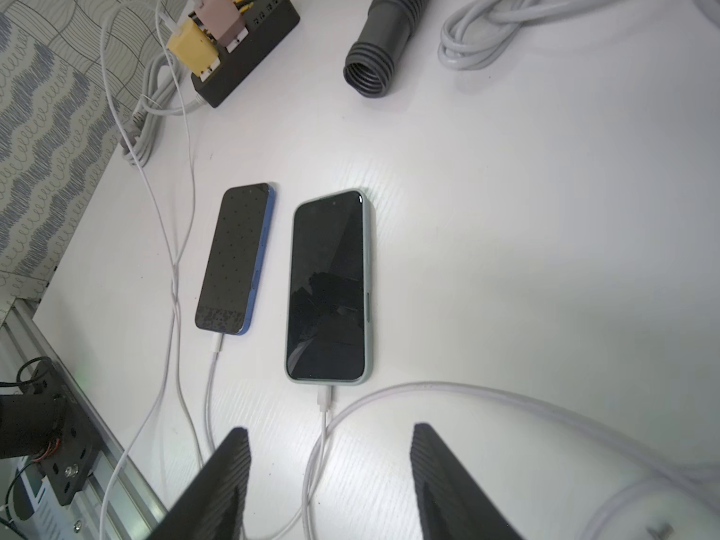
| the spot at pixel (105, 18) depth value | 53 cm |
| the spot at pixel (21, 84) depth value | 45 cm |
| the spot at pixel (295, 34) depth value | 39 cm |
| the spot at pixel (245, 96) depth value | 40 cm |
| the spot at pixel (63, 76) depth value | 50 cm |
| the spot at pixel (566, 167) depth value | 22 cm |
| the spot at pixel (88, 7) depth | 50 cm |
